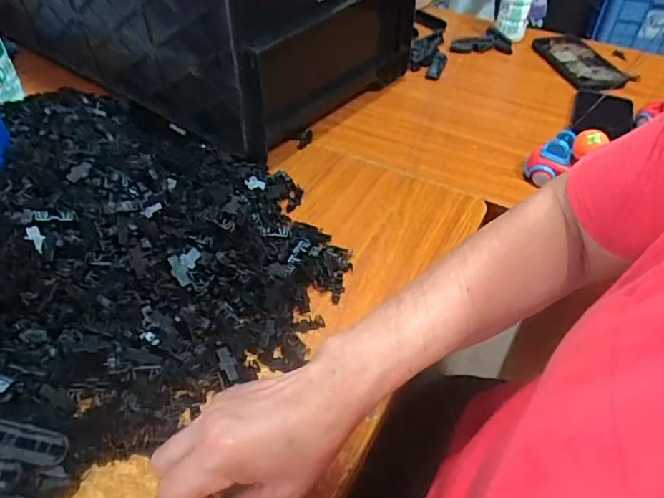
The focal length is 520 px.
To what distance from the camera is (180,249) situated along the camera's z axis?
0.454 meters

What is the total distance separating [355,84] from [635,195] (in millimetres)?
476

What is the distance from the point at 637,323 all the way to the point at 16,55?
978 mm

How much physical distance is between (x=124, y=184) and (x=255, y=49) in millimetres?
181

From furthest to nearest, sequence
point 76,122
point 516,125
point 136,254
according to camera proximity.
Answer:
point 516,125
point 76,122
point 136,254

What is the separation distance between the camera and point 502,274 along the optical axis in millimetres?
349

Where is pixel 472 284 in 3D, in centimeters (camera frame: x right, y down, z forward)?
(9.5, 2.4, 34.7)

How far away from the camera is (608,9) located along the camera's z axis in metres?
2.220

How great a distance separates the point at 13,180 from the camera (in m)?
0.489

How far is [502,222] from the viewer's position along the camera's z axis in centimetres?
37.4

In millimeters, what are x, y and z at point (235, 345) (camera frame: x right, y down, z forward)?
(-78, 78, 421)

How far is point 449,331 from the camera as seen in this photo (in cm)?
33.8

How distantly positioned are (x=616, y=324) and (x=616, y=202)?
0.326 ft

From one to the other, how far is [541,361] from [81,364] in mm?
416

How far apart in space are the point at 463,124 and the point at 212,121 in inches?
12.93

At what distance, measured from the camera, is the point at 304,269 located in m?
0.481

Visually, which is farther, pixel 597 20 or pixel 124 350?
pixel 597 20

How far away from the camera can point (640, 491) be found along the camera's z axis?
20.0 centimetres

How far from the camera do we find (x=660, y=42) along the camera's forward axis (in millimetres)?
2298

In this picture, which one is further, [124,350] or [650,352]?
[124,350]

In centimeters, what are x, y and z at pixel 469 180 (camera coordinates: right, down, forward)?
(16.3, -8.0, 60.2)

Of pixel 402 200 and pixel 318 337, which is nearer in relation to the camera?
pixel 318 337

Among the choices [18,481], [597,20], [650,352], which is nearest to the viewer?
[650,352]
